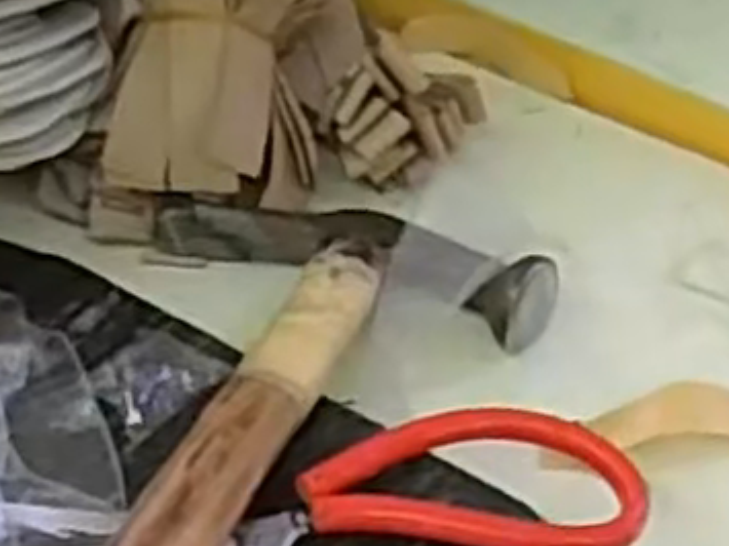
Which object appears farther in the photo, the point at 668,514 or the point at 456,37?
the point at 456,37

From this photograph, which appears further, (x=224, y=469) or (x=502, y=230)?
(x=502, y=230)

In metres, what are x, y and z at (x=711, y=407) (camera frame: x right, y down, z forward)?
(0.115, 0.045, 0.459)

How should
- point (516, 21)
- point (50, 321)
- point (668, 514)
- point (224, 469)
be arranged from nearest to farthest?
point (224, 469) < point (668, 514) < point (50, 321) < point (516, 21)

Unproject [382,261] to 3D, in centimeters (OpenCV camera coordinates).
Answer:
(0.6, -0.4, 48.1)

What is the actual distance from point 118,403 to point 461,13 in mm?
233

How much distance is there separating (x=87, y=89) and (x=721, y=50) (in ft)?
0.80

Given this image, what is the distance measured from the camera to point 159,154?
48.9 centimetres

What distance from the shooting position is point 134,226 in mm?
521

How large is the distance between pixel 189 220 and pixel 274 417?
121 millimetres

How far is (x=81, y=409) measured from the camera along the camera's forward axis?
0.44 metres

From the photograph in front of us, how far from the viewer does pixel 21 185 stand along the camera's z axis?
520mm

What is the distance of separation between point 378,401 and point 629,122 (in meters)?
0.17

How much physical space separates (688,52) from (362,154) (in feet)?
0.48

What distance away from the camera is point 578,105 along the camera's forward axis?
0.56m

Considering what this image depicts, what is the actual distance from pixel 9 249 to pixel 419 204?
5.62 inches

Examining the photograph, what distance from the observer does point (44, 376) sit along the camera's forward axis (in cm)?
44.9

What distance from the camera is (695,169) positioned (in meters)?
0.53

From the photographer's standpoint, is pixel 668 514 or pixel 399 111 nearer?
pixel 668 514

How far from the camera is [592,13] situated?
569 mm

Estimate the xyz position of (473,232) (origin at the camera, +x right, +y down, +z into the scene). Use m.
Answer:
(0.039, -0.014, 0.500)

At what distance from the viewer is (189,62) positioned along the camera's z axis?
489 millimetres

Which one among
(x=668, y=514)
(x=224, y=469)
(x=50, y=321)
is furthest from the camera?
(x=50, y=321)
